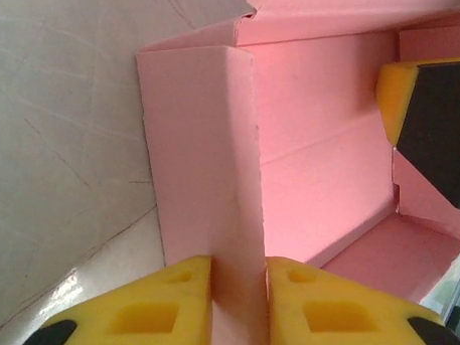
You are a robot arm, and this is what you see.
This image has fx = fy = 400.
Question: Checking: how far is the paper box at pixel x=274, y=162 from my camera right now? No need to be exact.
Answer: 142 millimetres

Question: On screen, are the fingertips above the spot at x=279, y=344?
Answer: Yes

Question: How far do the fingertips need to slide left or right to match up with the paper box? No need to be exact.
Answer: Right 13 millimetres

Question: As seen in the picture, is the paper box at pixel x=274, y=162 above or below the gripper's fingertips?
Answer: Above

